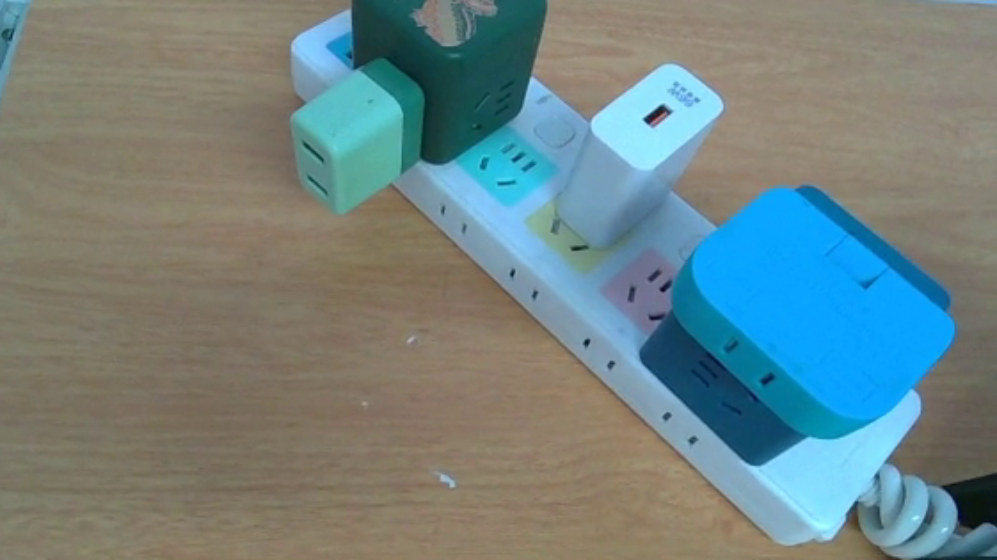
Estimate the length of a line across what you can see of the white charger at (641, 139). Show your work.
Physical size ≈ 7.0 cm
Edges: (580, 234), (687, 70)
Size in the image = sqrt((687 - 580)^2 + (234 - 70)^2) = 196 px
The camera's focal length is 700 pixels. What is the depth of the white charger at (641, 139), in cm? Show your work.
Depth = focal length * physical size / size in the image = 700 * 7.0 / 196 = 25.0 cm
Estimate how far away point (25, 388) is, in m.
0.261
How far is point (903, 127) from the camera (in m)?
0.378
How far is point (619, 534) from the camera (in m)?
0.262
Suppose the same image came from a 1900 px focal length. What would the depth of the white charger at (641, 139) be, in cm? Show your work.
Depth = focal length * physical size / size in the image = 1900 * 7.0 / 196 = 67.9 cm
